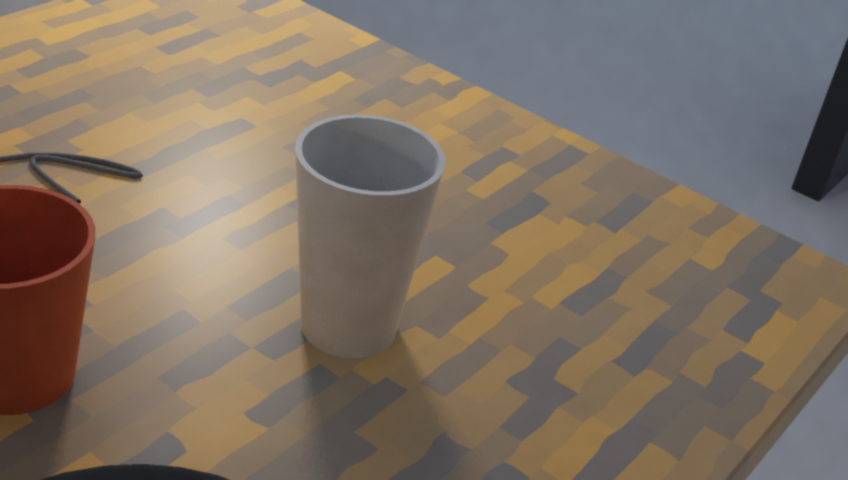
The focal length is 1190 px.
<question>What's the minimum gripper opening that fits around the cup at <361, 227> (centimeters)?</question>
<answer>6.1 cm</answer>
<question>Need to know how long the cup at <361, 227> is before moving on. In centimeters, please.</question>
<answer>12.3 cm</answer>
